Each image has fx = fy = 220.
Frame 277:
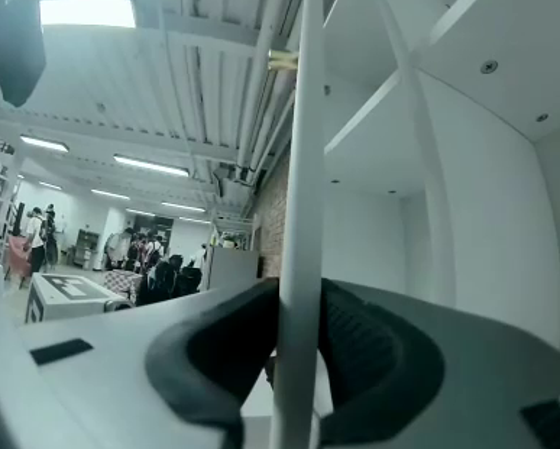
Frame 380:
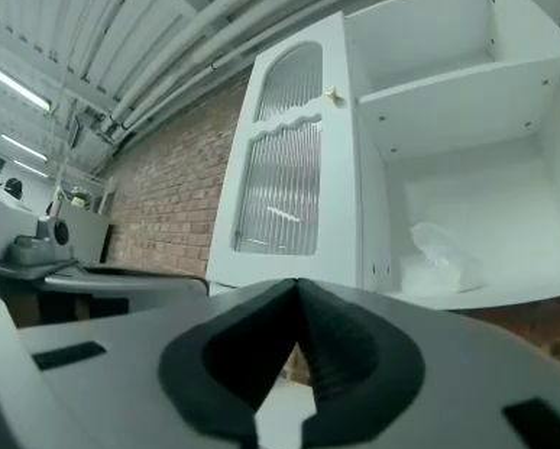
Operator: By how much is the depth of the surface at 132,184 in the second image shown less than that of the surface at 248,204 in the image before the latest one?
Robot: 2.08 m
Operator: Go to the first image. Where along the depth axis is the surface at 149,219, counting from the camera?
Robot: 4.06 m
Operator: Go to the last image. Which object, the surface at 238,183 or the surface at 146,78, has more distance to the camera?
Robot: the surface at 146,78
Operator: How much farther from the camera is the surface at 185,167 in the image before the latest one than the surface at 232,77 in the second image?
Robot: 1.91 m
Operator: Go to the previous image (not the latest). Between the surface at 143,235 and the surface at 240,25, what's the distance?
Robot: 4.08 m
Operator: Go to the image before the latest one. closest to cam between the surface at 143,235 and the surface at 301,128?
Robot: the surface at 301,128
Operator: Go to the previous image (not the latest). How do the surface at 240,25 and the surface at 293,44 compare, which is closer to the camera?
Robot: the surface at 293,44
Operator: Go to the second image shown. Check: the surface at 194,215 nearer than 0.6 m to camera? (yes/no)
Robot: no
